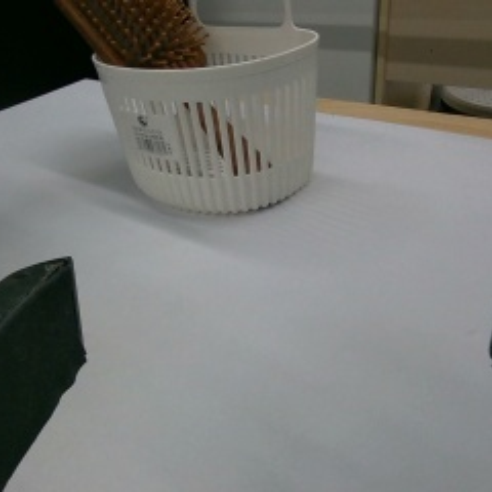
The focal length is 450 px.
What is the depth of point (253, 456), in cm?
17.1
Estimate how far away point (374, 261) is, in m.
0.257
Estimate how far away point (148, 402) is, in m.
0.195
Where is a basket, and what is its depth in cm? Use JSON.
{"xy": [214, 121], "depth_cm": 26.8}
